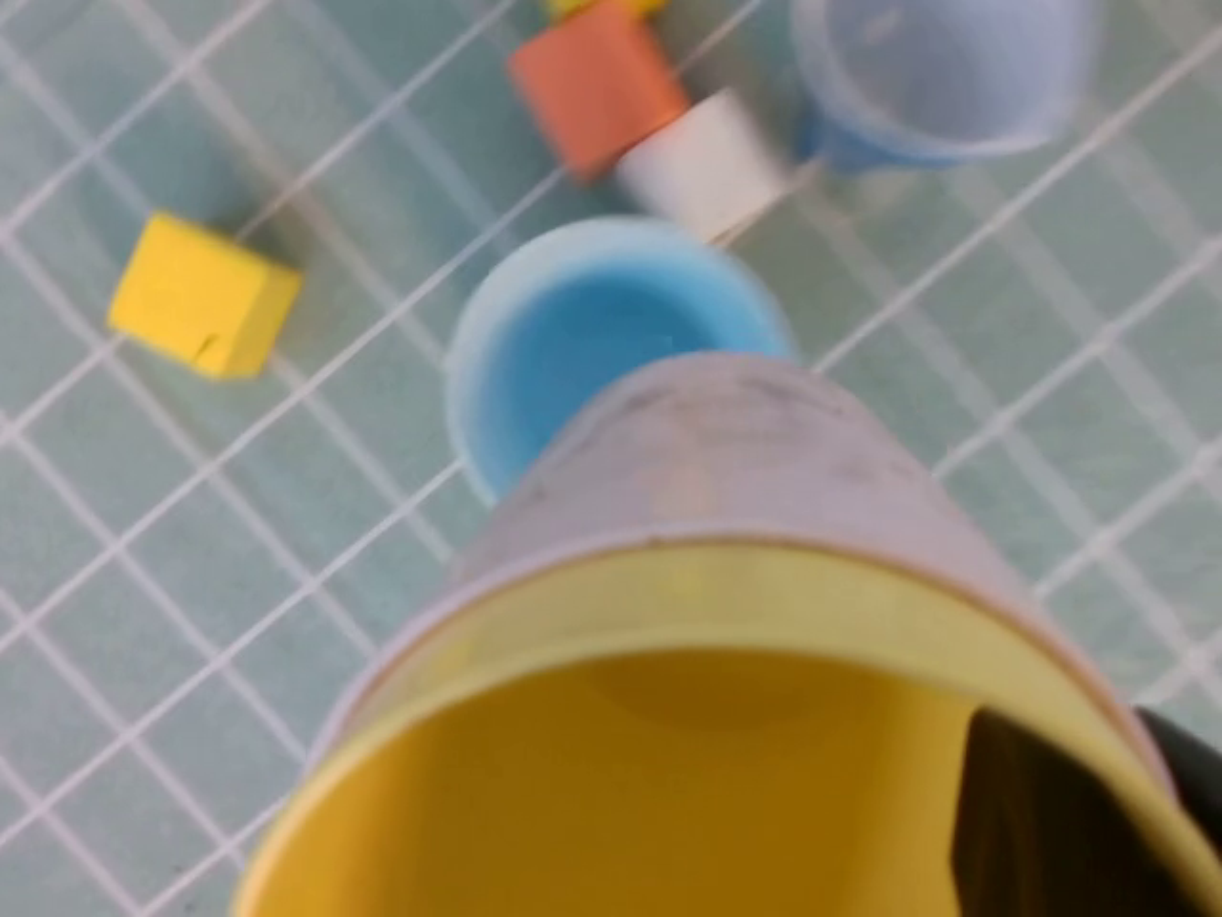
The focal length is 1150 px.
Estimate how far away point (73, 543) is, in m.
0.37
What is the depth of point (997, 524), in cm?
34.7
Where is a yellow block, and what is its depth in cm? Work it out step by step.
Location: (197, 297)
Endpoints: (175, 358), (229, 242)
Apparent size = √((229 - 175)² + (358 - 242)²) = 128 px
Actual size ≈ 3.7 cm
Distance = focal length × actual size / apparent size = 1150 × 3.7 / 128 = 33.2 cm
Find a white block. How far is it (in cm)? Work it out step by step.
Location: (707, 172)
Endpoints: (669, 125), (737, 226)
Apparent size = √((737 - 669)² + (226 - 125)²) = 122 px
Actual size ≈ 3.3 cm
Distance = focal length × actual size / apparent size = 1150 × 3.3 / 122 = 31.1 cm
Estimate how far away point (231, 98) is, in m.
0.36
